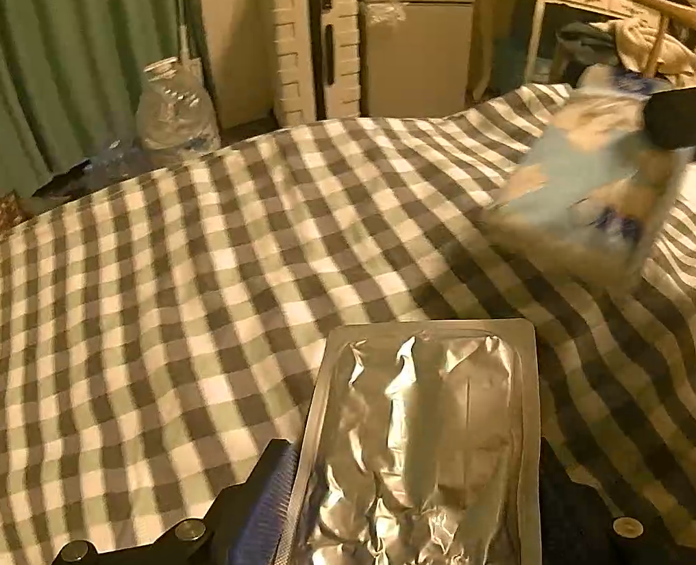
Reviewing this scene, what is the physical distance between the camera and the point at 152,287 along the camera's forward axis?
0.548 ft

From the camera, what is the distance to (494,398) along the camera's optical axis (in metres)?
0.105

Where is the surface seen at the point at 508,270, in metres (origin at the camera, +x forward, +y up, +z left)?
(0.152, 0.006, -0.060)

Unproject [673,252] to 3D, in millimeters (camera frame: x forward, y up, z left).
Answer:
(154, 20, -149)

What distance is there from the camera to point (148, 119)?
1102mm

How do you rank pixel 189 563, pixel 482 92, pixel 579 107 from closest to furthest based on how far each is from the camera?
pixel 189 563 < pixel 579 107 < pixel 482 92

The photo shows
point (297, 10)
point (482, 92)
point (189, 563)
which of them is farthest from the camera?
point (482, 92)

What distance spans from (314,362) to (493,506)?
0.240 feet

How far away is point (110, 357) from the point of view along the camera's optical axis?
145 mm

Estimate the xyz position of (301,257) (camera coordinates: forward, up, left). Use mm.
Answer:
(170, 10, 19)

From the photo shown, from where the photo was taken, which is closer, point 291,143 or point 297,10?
point 291,143

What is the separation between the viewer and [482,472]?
9.3cm

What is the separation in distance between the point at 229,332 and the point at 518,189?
0.108m

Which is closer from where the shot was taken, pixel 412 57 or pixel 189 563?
pixel 189 563

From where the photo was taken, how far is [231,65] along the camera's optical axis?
4.958 ft

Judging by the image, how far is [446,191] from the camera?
0.603ft

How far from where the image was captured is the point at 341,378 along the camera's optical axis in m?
0.123

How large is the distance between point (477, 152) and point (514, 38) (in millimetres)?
1669

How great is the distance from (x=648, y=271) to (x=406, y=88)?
1.425 m

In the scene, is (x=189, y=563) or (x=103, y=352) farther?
(x=103, y=352)

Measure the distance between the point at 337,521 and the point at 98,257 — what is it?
16.5cm

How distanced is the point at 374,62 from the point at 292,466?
142.6cm

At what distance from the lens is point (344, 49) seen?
122.7cm
